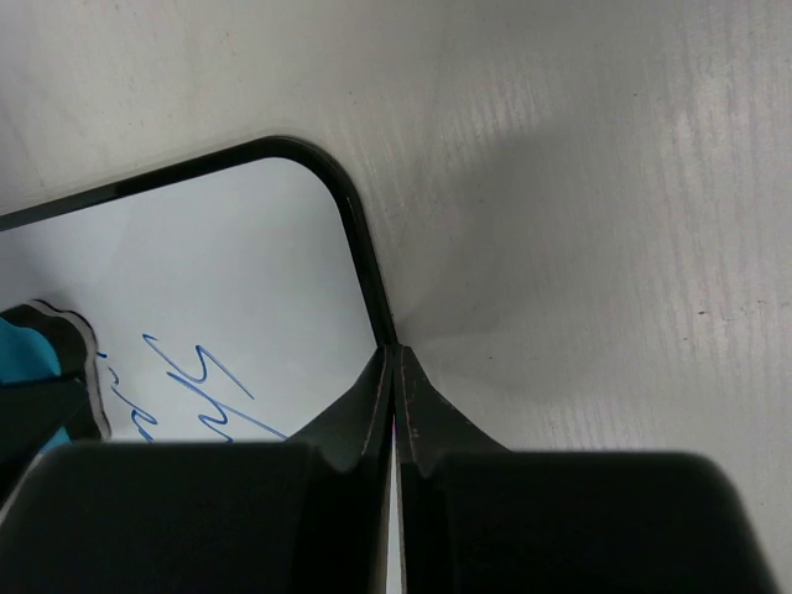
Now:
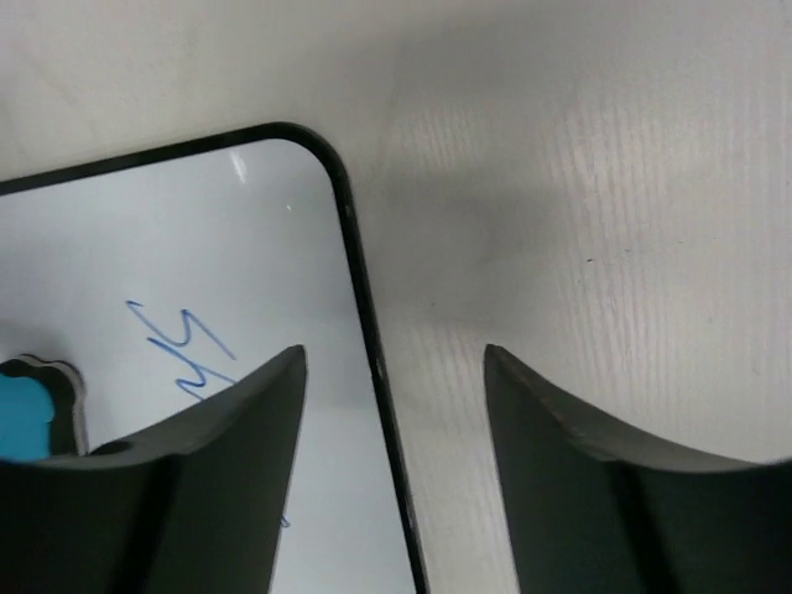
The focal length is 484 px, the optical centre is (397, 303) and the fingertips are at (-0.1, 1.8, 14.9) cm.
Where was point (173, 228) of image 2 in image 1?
[179, 259]
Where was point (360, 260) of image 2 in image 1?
[382, 303]
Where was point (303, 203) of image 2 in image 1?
[312, 234]
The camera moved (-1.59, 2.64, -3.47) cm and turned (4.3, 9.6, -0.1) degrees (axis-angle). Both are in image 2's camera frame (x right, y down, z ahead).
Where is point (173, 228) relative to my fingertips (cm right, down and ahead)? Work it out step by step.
Same point in image 1: (179, 259)
Lens distortion: small
Corrected for the turn = (179, 259) rotated by (-4.3, -9.6, 0.1) degrees = (74, 293)
Shift in x = 74 − 173 = -99 px
Pixels from centre = 74 − 397 = -323 px
Depth = (focal length × move right − pixels from centre × move ahead) / shift = (484 × (-1.59) − (-323) × (-3.47)) / (-99) = (-769.56 − 1120.81) / (-99) = -1890.37 / (-99) = 19.1 cm
Right of the camera = (x − centre x) × depth / focal length = (173 − 397) × 19.1 / 484 = -8.8 cm
Down from the camera = (y − centre y) × depth / focal length = (228 − 303) × 19.1 / 484 = -3.0 cm
From the fingertips = (right, down, depth) − fingertips = (-8.8, -3.0, 19.1) − (-0.1, 1.8, 14.9) = (-8.7, -4.8, 4.2) cm
Between the fingers? no
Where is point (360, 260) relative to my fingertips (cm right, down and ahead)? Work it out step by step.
Same point in image 1: (382, 303)
Lens distortion: small
Corrected for the turn = (382, 303) rotated by (-4.3, -9.6, 0.1) degrees = (299, 340)
Shift in y = 340 − 260 = 80 px
Pixels from centre = 340 − 303 = 37 px
Depth = (focal length × move down − pixels from centre × move ahead) / shift = (484 × 2.64 − 37 × (-3.47)) / 80 = (1277.76 − (-128.39)) / 80 = 1406.15 / 80 = 17.6 cm
Right of the camera = (x − centre x) × depth / focal length = (360 − 397) × 17.6 / 484 = -1.3 cm
Down from the camera = (y − centre y) × depth / focal length = (260 − 303) × 17.6 / 484 = -1.6 cm
From the fingertips = (right, down, depth) − fingertips = (-1.3, -1.6, 17.6) − (-0.1, 1.8, 14.9) = (-1.2, -3.4, 2.7) cm
Between the fingers? no
